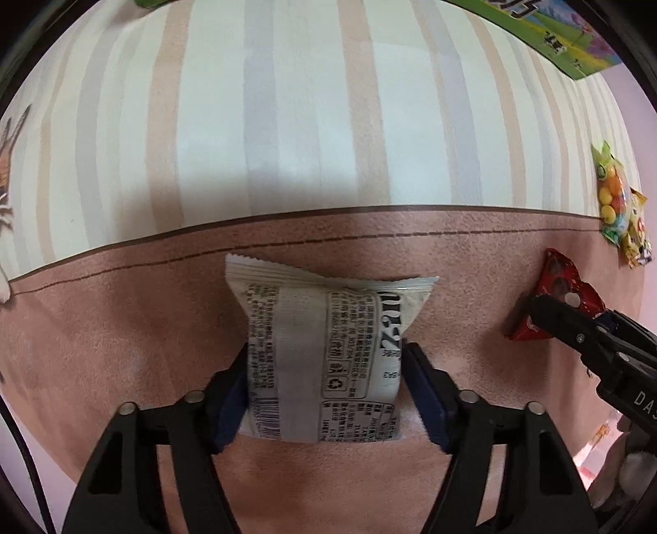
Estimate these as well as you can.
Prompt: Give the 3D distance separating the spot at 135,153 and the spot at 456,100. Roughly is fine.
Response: 16 centimetres

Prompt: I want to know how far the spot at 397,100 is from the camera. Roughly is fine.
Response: 9 centimetres

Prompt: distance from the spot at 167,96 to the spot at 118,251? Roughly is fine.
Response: 8 centimetres

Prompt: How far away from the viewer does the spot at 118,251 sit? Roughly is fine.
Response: 10 centimetres

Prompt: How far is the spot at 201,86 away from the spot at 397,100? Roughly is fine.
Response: 9 centimetres

